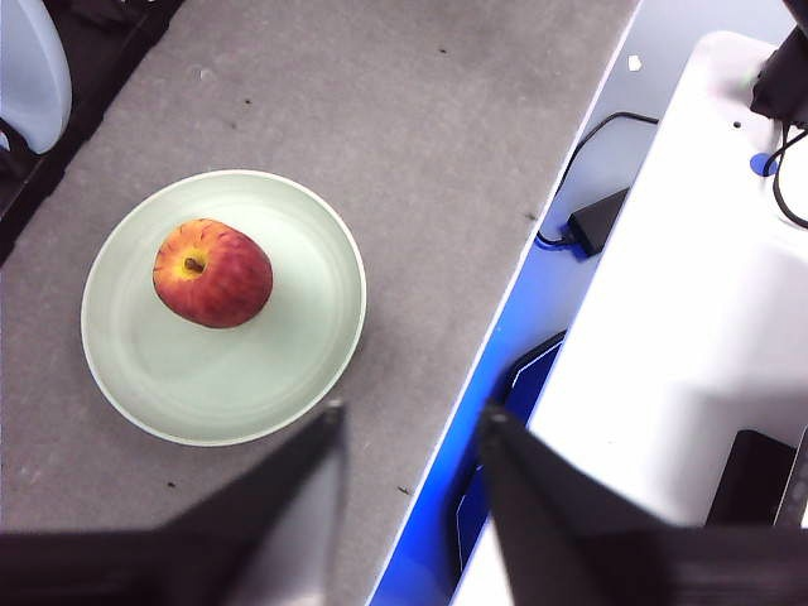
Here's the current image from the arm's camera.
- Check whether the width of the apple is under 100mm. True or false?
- True
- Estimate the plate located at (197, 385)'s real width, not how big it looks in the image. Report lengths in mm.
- 198mm
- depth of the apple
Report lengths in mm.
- 360mm
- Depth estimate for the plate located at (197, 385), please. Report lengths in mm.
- 404mm
